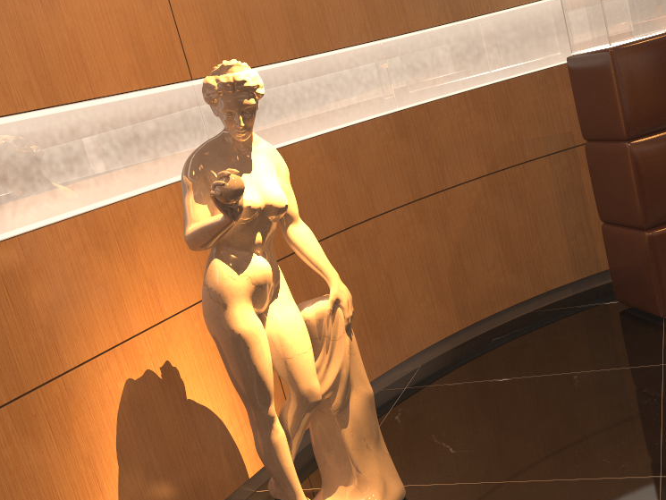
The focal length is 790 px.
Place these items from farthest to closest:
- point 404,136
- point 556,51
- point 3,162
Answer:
point 556,51 > point 404,136 > point 3,162

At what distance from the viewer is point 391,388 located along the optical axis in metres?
4.40

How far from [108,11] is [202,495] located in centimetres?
201

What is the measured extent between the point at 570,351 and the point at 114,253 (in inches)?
97.1

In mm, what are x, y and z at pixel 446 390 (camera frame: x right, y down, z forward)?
(598, 738, 4174)

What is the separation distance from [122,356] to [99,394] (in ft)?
0.55

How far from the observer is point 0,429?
264 cm

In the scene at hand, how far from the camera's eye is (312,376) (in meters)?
2.92

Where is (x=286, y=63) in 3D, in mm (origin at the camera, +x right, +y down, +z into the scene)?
(-233, -939, 3974)

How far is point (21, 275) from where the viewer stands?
2757mm

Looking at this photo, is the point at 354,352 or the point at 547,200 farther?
the point at 547,200

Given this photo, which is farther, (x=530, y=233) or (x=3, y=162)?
(x=530, y=233)

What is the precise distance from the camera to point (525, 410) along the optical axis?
3.71 meters

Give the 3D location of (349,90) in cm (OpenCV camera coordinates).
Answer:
(9, -86, 424)

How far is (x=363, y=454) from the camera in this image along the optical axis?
10.2ft

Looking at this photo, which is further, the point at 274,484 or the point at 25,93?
the point at 274,484

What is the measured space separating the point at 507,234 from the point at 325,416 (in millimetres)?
2173

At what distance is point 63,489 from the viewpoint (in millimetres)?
2805

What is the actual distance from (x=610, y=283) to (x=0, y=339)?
12.5ft

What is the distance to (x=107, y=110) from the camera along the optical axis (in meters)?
3.13

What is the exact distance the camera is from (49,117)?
2911 millimetres

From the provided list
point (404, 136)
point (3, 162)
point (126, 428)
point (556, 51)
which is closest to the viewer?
point (3, 162)

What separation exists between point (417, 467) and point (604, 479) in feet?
2.68
